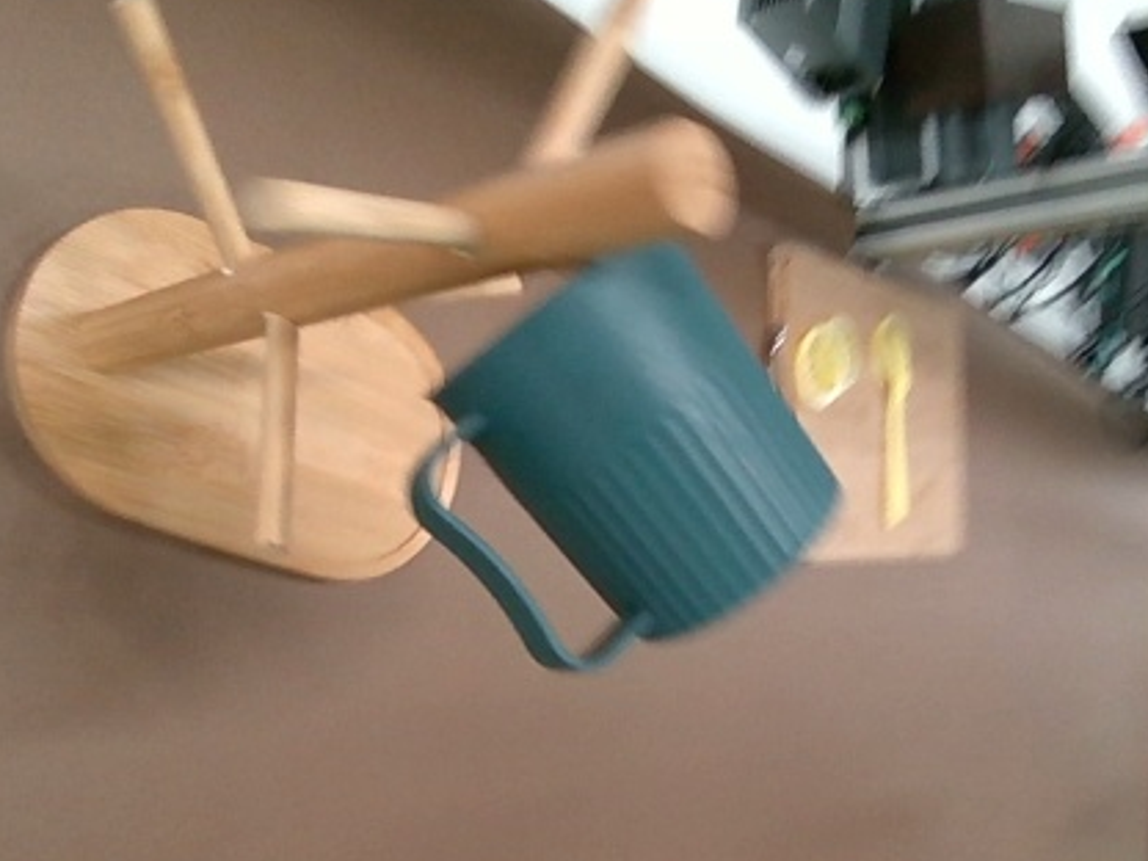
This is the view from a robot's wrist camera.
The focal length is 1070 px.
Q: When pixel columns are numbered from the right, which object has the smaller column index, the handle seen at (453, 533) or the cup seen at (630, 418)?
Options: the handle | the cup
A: the cup
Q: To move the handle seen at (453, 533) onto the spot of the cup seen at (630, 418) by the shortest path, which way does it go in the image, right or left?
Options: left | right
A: right
